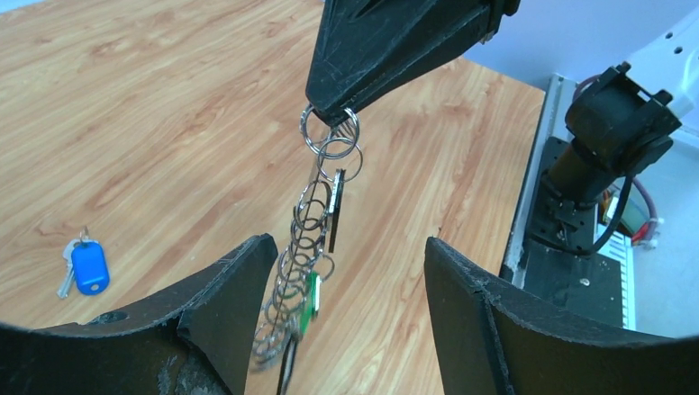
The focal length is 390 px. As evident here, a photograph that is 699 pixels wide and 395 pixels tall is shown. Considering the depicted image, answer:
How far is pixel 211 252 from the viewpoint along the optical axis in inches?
13.44

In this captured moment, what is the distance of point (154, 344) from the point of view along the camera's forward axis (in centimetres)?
6.0

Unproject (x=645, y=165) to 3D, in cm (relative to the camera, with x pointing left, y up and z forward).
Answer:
(-29.1, 3.2, 38.0)

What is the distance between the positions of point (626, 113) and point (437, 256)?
13.38 inches

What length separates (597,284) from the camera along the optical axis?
38.7 cm

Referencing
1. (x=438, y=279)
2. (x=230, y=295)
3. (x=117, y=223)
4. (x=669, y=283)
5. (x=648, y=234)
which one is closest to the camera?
(x=230, y=295)

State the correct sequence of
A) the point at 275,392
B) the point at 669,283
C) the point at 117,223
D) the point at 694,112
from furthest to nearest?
the point at 694,112 → the point at 669,283 → the point at 117,223 → the point at 275,392

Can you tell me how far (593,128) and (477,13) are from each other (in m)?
0.299

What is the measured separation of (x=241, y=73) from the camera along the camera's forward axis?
1.714 feet

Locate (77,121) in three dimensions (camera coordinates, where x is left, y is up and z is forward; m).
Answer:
(0.292, 0.081, 0.414)

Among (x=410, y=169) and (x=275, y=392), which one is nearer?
(x=275, y=392)

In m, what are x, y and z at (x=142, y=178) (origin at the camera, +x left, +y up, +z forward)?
(0.203, 0.019, 0.380)

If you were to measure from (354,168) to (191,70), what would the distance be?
0.849ft

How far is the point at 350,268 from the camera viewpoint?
0.357 meters

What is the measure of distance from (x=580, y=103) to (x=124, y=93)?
502 millimetres

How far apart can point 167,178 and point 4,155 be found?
0.153 meters

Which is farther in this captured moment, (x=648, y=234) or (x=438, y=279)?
(x=648, y=234)

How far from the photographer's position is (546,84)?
2.322 ft

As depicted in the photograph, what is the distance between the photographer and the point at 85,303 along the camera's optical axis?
29.4 centimetres

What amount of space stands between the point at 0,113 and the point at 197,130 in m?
0.198

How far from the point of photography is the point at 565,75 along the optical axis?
68.5 cm

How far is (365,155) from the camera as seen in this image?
46.0cm

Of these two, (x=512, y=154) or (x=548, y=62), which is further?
(x=548, y=62)
